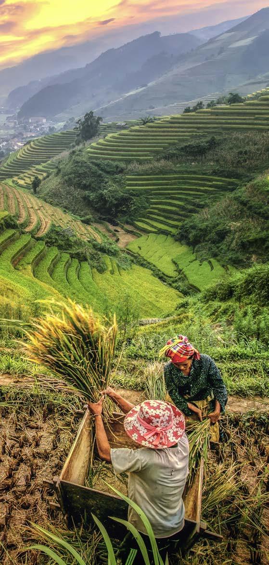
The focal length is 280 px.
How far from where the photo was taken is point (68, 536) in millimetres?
1749

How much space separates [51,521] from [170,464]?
1005 mm

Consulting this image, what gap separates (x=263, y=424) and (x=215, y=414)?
0.69m

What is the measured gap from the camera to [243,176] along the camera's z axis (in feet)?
84.4

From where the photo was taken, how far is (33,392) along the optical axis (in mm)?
2688

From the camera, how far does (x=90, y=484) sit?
75.6 inches

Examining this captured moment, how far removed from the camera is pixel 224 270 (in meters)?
17.4

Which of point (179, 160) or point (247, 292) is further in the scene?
point (179, 160)

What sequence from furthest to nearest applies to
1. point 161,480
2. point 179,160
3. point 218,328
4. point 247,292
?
1. point 179,160
2. point 247,292
3. point 218,328
4. point 161,480

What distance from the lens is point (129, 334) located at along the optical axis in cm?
510

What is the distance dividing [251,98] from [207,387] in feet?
168

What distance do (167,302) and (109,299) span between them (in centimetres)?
329

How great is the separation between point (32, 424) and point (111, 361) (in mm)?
1066

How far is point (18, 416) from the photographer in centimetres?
254

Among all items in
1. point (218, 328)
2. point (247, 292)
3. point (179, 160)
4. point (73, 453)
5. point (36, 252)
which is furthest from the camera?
point (179, 160)

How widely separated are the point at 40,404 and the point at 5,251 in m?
12.5

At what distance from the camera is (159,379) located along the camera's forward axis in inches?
111

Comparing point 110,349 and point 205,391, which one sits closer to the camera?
point 110,349

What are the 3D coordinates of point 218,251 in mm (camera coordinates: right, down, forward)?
(5731, -2141, 19250)

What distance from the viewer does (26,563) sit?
5.44 ft

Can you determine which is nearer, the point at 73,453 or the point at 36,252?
the point at 73,453

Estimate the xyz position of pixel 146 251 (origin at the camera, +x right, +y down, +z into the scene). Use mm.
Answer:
(934, -2390, 21828)

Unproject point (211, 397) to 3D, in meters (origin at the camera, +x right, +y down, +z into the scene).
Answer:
(0.70, 1.04, 2.55)
